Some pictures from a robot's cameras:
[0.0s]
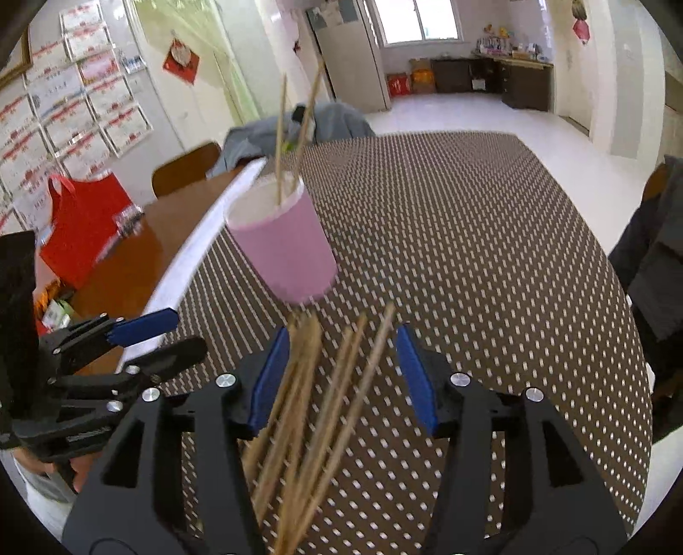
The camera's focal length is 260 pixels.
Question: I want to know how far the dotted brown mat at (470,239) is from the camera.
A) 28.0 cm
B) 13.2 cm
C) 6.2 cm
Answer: A

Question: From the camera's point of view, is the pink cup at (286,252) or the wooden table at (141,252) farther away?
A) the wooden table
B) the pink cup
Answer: A

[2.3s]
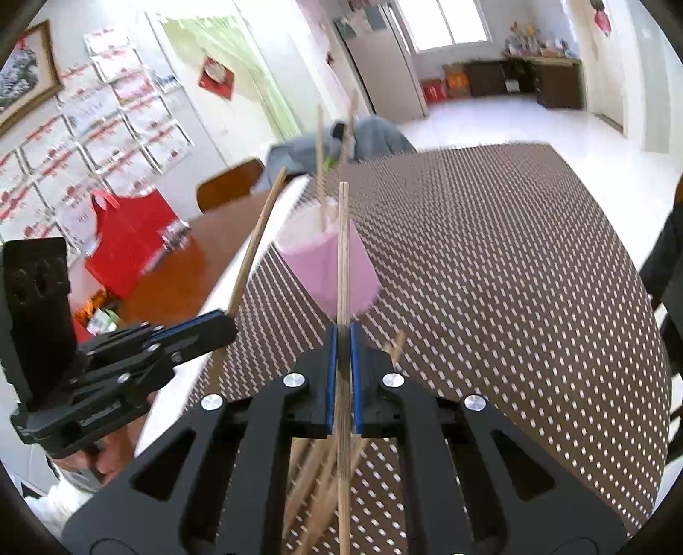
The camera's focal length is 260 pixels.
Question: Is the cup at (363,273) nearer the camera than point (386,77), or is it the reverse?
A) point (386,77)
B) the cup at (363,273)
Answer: B

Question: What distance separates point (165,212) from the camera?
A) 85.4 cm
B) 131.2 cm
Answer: A

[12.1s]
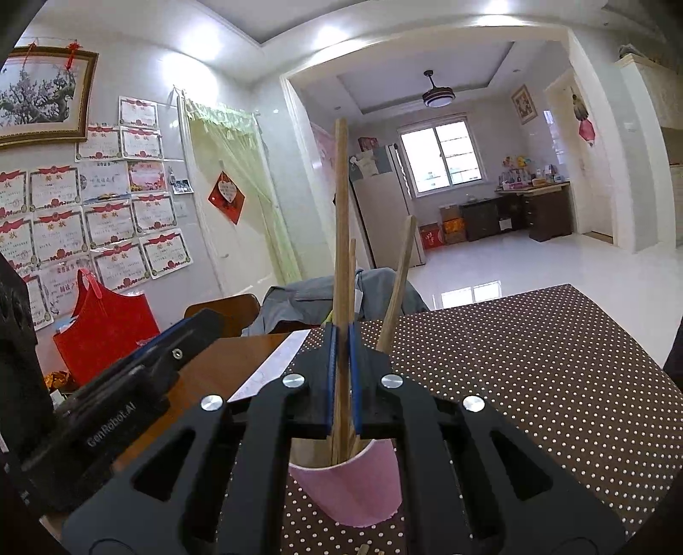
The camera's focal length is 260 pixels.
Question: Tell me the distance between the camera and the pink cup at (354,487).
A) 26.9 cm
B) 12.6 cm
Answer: B

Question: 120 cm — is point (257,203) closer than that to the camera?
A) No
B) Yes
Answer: A

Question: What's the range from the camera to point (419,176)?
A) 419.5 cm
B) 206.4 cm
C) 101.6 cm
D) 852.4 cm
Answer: A

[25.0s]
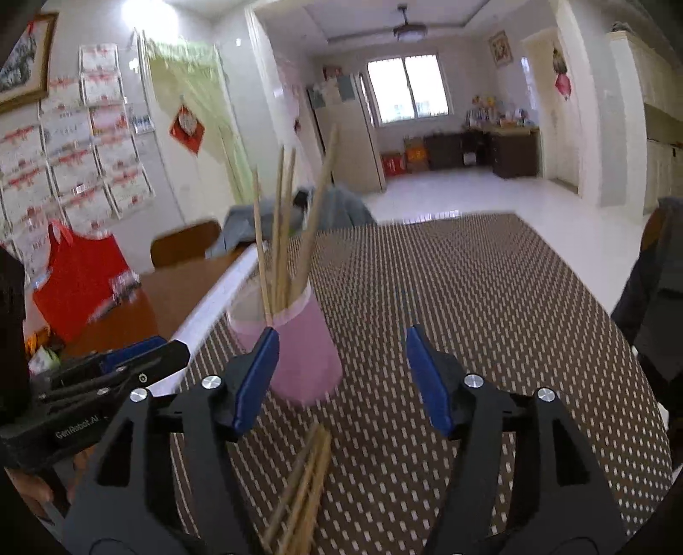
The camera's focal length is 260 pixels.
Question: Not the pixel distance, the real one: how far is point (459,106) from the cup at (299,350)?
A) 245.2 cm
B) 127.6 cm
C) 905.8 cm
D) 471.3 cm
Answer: D

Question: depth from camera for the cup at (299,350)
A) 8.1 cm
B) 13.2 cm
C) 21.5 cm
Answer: C

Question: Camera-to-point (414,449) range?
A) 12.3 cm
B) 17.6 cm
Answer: B

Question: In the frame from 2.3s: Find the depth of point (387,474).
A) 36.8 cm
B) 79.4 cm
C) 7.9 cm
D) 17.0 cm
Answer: D

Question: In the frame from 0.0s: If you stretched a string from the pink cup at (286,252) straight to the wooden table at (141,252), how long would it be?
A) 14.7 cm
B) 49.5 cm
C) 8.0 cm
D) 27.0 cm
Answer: B

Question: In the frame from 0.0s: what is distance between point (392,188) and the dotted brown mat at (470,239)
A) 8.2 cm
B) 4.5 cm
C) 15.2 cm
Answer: C

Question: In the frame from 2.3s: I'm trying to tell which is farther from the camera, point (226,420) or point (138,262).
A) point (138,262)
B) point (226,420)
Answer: A

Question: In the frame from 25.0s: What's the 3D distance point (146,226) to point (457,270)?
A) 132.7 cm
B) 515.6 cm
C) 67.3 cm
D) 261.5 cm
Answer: A

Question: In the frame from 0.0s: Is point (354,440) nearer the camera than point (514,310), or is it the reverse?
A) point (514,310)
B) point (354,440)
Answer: B

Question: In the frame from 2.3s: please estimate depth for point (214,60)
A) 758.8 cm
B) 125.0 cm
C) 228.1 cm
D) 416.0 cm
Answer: B

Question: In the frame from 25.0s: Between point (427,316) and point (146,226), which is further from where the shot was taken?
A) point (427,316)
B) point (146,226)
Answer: B

